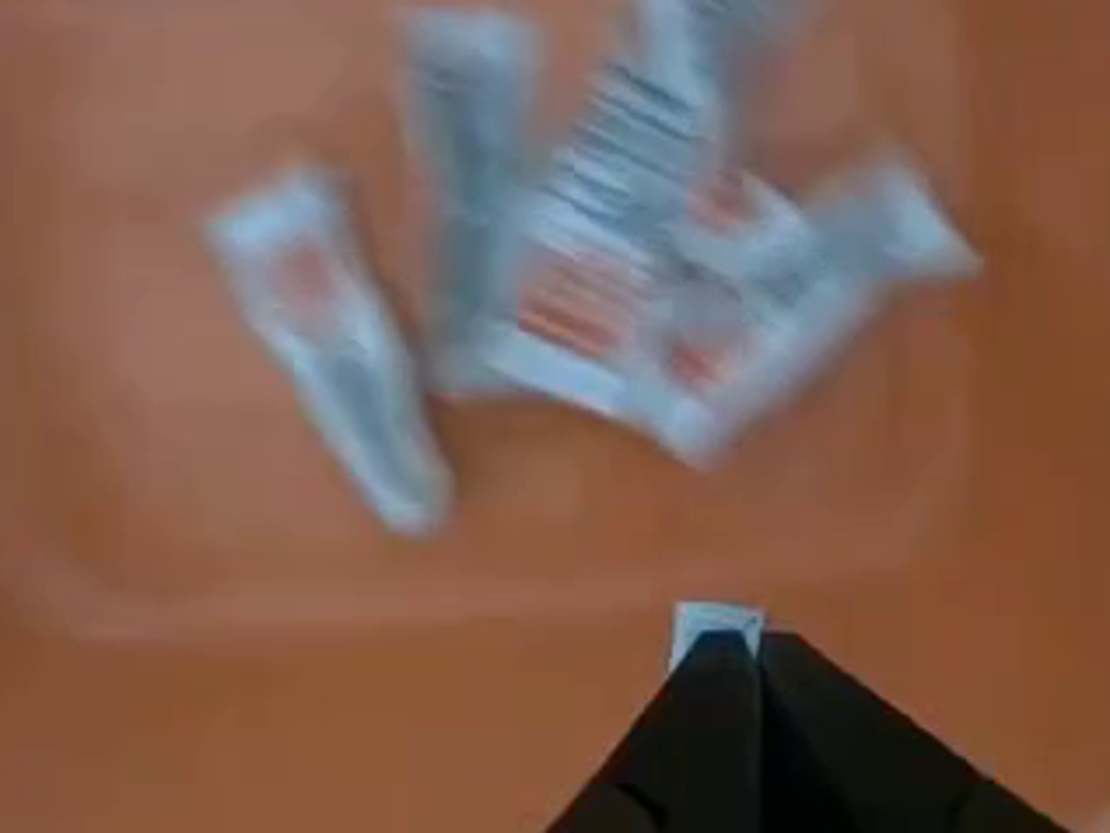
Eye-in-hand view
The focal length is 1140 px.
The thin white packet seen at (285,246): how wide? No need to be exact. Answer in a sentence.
To grasp the thin white packet seen at (285,246), the gripper must open about 2 centimeters.
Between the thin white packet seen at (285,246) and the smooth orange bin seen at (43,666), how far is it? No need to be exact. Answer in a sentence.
The segment joining the smooth orange bin seen at (43,666) and the thin white packet seen at (285,246) has a length of 8 centimeters.
